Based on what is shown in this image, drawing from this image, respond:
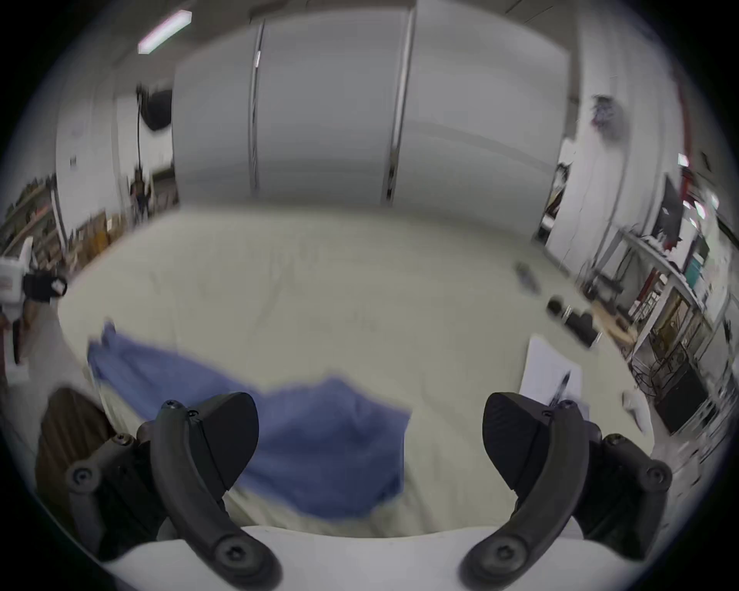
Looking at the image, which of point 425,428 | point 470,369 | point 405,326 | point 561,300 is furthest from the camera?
point 561,300

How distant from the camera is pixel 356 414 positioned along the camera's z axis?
25.0 cm

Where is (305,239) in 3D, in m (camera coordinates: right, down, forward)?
(-0.186, -0.165, 0.612)

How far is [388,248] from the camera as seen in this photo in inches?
23.89

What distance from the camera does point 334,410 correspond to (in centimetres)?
25.0

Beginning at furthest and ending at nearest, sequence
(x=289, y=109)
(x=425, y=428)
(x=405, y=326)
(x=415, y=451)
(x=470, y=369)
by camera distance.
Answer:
(x=289, y=109) → (x=405, y=326) → (x=470, y=369) → (x=425, y=428) → (x=415, y=451)

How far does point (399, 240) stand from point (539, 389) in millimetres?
545

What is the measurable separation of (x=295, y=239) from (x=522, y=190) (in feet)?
5.150

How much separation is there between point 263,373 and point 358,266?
327 mm

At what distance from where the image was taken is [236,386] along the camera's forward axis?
0.260 metres

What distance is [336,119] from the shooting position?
110.1 centimetres

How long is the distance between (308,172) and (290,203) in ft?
2.050

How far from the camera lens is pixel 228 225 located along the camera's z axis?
2.232ft

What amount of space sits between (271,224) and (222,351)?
20.99 inches

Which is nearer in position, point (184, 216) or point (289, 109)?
point (184, 216)

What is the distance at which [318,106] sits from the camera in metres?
1.044

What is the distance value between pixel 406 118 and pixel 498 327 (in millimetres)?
1338

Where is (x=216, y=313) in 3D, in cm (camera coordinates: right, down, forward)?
(-30.1, 3.3, 36.4)

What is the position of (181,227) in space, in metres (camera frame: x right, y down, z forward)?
(-0.796, -0.291, 0.674)

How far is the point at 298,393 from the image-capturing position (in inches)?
10.48

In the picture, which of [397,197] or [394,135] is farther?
[397,197]

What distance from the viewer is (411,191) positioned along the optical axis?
4.434ft
